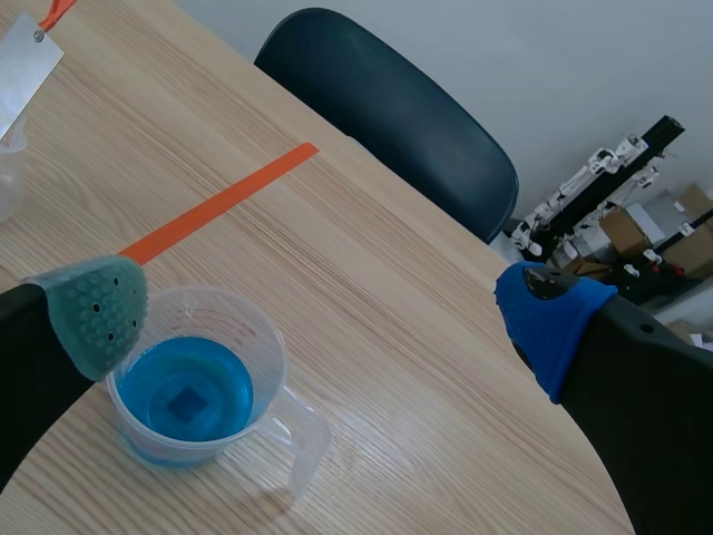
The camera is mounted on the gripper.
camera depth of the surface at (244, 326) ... 27.5 cm
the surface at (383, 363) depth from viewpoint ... 39.1 cm
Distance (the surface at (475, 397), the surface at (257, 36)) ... 100.3 cm
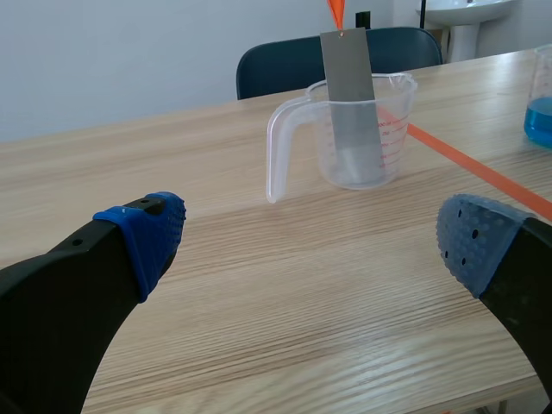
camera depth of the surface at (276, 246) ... 25.8 cm
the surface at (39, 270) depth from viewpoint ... 6.6 cm
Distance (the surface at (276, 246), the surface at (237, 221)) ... 5.1 cm
